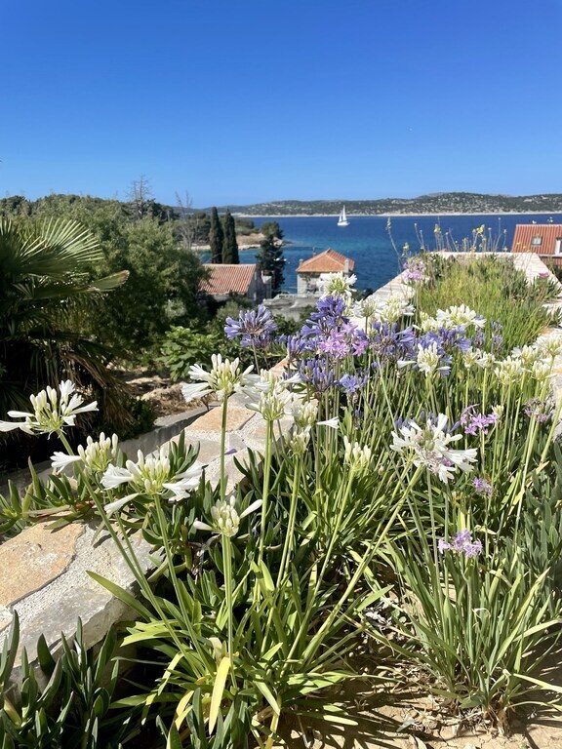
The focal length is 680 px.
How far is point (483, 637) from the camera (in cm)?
122.8
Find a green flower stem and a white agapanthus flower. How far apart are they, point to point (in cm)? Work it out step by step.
Green flower stem: pixel (134, 563), depth ≈ 125.2 cm
White agapanthus flower: pixel (153, 475), depth ≈ 118.6 cm
Offset in the image plane ≈ 17.8 cm
Depth offset = 125.2 − 118.6 = 6.6 cm
Distance = √(offset in the image plane² + depth offset²) = √(17.8² + 6.6²) = 19.0 cm
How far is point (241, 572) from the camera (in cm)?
124.6
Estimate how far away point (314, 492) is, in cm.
129.4
